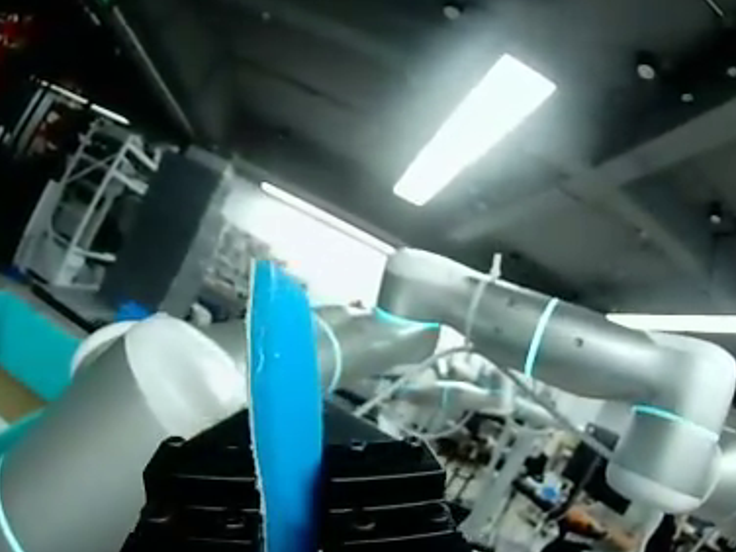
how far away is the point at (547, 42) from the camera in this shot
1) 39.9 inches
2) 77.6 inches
2
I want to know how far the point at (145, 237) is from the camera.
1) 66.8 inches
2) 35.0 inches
1
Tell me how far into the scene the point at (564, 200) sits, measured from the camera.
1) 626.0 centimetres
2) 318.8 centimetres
2
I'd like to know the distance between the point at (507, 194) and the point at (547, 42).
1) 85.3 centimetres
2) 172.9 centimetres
2
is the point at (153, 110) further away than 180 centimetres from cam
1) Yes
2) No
1
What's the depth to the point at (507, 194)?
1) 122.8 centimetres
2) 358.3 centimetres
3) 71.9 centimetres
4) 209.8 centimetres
2
